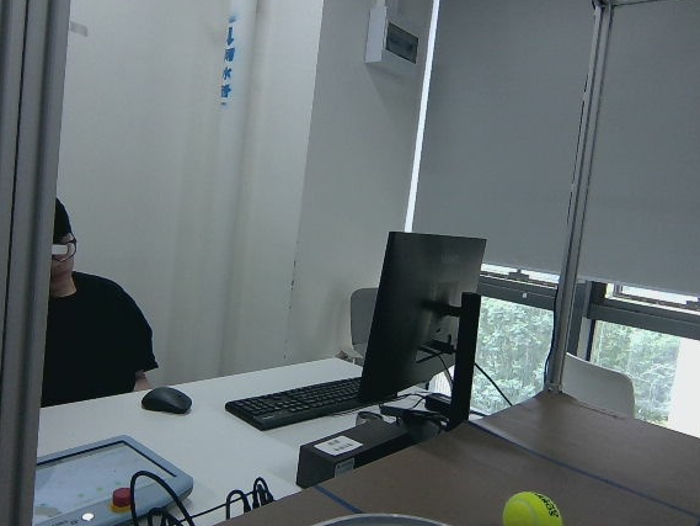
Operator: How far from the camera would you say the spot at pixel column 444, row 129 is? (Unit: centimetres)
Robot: about 291.2 centimetres
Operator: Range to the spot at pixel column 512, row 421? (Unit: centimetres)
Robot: about 111.3 centimetres
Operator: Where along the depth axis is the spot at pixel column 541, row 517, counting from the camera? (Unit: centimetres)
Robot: about 66.4 centimetres
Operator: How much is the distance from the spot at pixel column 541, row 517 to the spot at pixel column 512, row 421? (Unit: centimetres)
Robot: about 45.9 centimetres
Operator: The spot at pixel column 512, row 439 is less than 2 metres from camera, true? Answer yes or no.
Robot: yes
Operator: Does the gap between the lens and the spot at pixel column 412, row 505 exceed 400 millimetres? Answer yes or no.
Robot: yes
